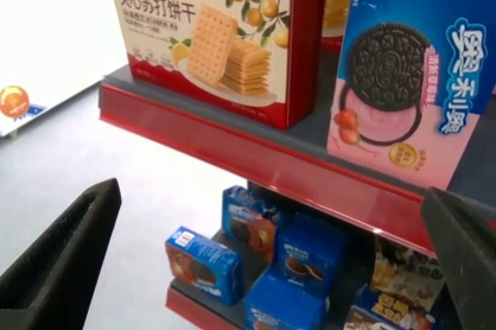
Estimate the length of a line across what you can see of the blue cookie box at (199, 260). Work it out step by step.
Actual size ≈ 14.1 cm
Opposite edges: (167, 243), (241, 283)
Apparent size = √((241 − 167)² + (283 − 243)²) = 84 px
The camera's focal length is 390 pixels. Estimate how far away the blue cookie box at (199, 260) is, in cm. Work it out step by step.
Distance = focal length × actual size ÷ apparent size = 390 × 14.1 ÷ 84 = 65.5 cm
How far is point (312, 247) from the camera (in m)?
0.644
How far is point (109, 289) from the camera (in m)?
1.282
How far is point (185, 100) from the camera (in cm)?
36.7
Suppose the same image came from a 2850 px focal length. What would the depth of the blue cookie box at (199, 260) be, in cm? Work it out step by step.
Distance = focal length × actual size ÷ apparent size = 2850 × 14.1 ÷ 84 = 478.4 cm
